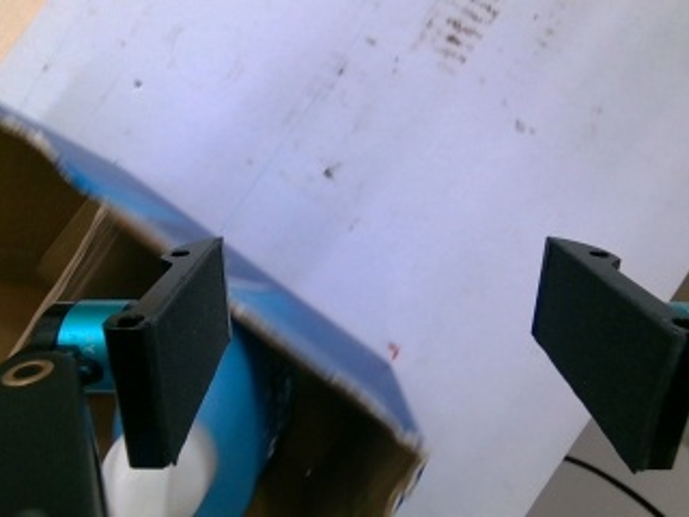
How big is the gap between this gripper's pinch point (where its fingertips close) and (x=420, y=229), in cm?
22.9

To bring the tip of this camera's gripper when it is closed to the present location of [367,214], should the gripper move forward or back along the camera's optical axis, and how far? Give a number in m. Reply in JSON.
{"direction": "forward", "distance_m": 0.223}

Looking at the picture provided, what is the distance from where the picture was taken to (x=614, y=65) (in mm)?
341

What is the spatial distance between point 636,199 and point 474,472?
0.750ft

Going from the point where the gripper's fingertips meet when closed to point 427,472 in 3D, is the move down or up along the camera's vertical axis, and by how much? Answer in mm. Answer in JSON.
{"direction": "down", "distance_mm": 146}

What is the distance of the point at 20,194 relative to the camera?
10.63 inches

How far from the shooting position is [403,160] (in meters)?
0.34

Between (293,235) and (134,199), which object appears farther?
(293,235)

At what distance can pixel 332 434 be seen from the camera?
325mm

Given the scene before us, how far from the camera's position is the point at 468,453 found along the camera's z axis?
0.33 metres

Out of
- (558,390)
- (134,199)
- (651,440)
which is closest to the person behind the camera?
(651,440)

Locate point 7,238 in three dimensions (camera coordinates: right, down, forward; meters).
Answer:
(-0.208, -0.013, 0.284)

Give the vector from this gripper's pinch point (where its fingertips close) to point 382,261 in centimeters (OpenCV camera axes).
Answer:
(1.7, -0.4, 22.2)

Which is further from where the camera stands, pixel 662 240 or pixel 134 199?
pixel 662 240

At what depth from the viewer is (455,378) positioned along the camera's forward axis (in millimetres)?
332

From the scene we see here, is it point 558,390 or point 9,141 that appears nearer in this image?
point 9,141

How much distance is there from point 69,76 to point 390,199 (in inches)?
9.86

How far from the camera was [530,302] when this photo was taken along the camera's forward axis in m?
0.33

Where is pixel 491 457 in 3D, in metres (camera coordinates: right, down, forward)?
(0.105, 0.141, 0.331)

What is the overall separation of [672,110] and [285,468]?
37.8cm

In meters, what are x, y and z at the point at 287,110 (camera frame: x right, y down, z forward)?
(-0.041, -0.107, 0.337)

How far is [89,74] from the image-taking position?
1.101ft

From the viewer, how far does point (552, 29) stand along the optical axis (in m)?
0.34

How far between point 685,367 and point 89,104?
0.38 metres

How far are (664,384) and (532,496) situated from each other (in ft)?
1.01

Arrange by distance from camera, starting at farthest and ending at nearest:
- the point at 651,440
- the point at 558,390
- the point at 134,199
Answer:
the point at 558,390, the point at 134,199, the point at 651,440

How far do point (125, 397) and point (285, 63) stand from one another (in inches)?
12.34
